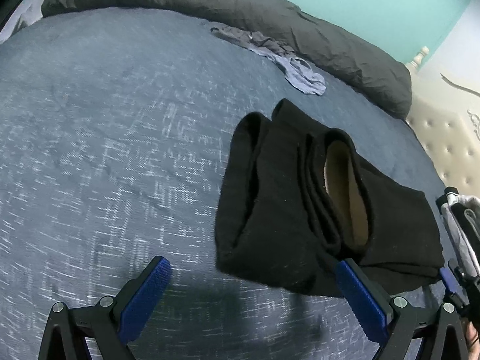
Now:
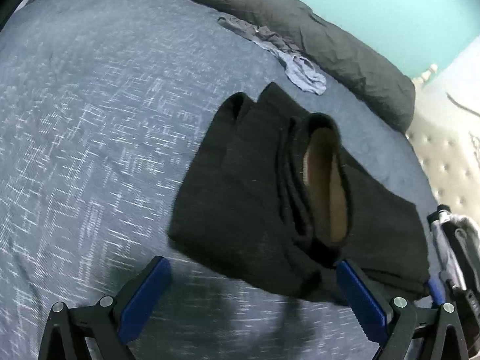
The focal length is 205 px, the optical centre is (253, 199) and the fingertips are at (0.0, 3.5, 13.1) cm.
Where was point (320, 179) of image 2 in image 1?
[338, 186]
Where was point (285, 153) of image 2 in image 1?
[306, 169]
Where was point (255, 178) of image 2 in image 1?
[285, 197]
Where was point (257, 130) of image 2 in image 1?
[278, 150]
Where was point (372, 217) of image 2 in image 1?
[388, 215]
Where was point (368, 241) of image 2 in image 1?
[386, 237]
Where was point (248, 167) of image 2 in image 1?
[277, 188]
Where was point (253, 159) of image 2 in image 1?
[279, 179]
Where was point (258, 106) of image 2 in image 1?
[275, 126]
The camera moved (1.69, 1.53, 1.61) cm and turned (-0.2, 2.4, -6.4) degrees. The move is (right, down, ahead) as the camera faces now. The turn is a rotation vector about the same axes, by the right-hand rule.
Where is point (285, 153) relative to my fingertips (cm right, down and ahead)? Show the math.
In image 1: (306, 169)
Lens distortion: small
Without the rotation = (306, 169) rotated by (0.2, -2.4, 6.4) degrees = (300, 174)
Disparity in y = 174 - 153 = 21 px
Pixels from centre = 174 - 199 = -25 px
Depth = (focal length * move down - pixels from centre * move ahead) / disparity = (205 * 1.53 - (-25) * 1.61) / 21 = (313.65 - (-40.25)) / 21 = 353.9 / 21 = 16.9 cm
Right of the camera = (x - centre x) * depth / focal length = (285 - 253) * 16.9 / 205 = 2.6 cm
Down from the camera = (y - centre y) * depth / focal length = (153 - 199) * 16.9 / 205 = -3.8 cm
From the fingertips = (right, down, depth) - fingertips = (2.6, -3.8, 16.9) - (0.0, 3.5, 13.1) = (2.6, -7.3, 3.8) cm
If I closed now, would that point be between the fingertips? no
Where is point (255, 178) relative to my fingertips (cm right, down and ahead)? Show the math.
In image 1: (285, 197)
Lens distortion: small
Without the rotation = (285, 197) rotated by (0.2, -2.4, 6.4) degrees = (276, 199)
Disparity in x = 276 - 255 = 21 px
Pixels from centre = 276 - 253 = 23 px
Depth = (focal length * move right - pixels from centre * move ahead) / disparity = (205 * 1.69 - 23 * 1.61) / 21 = (346.45 - 37.03) / 21 = 309.42 / 21 = 14.7 cm
Right of the camera = (x - centre x) * depth / focal length = (255 - 253) * 14.7 / 205 = 0.1 cm
Down from the camera = (y - centre y) * depth / focal length = (178 - 199) * 14.7 / 205 = -1.5 cm
From the fingertips = (right, down, depth) - fingertips = (0.1, -1.5, 14.7) - (0.0, 3.5, 13.1) = (0.1, -5.0, 1.6) cm
If I closed now, would that point be between the fingertips? no
